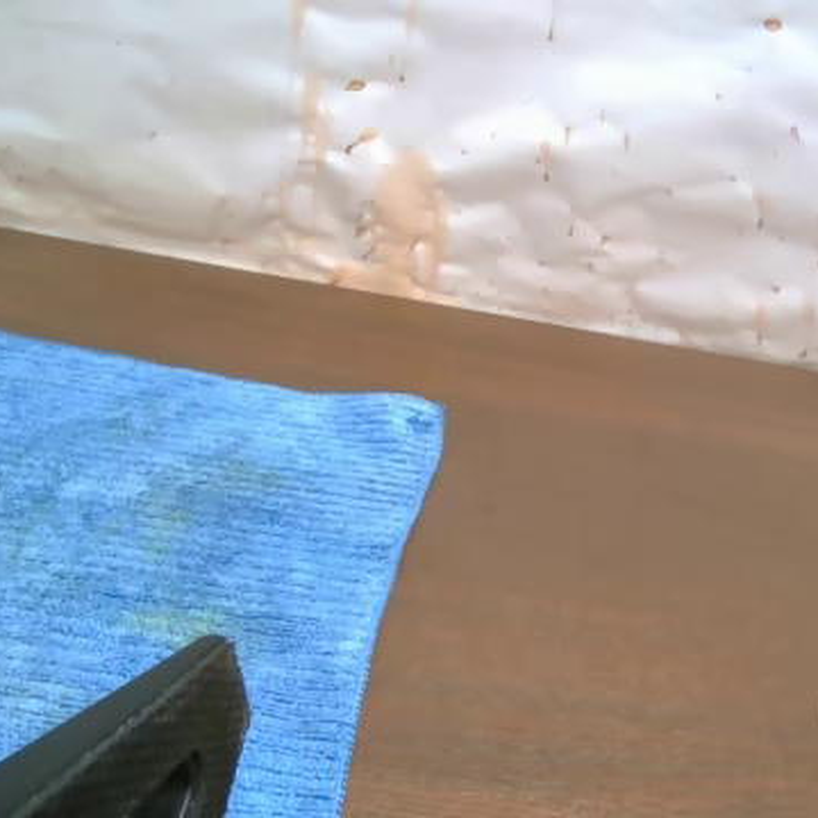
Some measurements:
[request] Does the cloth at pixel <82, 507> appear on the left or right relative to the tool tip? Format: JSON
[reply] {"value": "left"}
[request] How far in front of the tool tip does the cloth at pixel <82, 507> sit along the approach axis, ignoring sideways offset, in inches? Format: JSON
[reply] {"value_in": 8.1}
